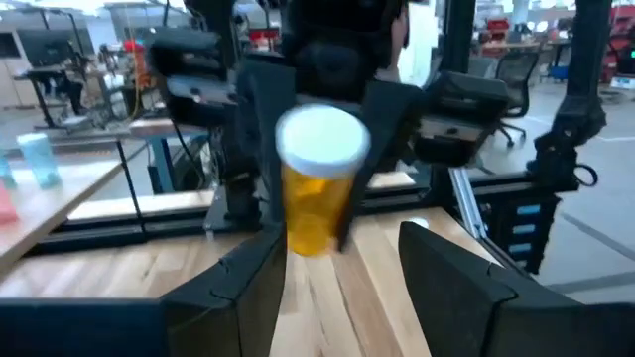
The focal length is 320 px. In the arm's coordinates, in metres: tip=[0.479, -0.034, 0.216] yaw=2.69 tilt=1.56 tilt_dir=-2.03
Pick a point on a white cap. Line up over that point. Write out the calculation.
White cap: pixel (322, 137)
Going straight down, the gripper lands at: (349, 237)
Offset right in the picture ≈ -0.007 m
Offset up in the picture ≈ 0.001 m
Picture right, in the arm's axes = (cos(yaw), sin(yaw)) = (cos(2.69), sin(2.69)) = (-0.900, 0.436)
Picture up, in the arm's axes = (-sin(yaw), cos(yaw)) = (-0.436, -0.900)
Move = offset right * picture right + offset up * picture up = -0.007 * (-0.900, 0.436) + 0.001 * (-0.436, -0.900) = (0.006, -0.004) m
Target = tip + move = (0.479, -0.034) + (0.006, -0.004) = (0.485, -0.038) m
Length of the move = sqrt(0.006^2 + (-0.004)^2) = 0.007 m
Already lined up (within 0.02 m)? 0.007 < 0.02, so yes
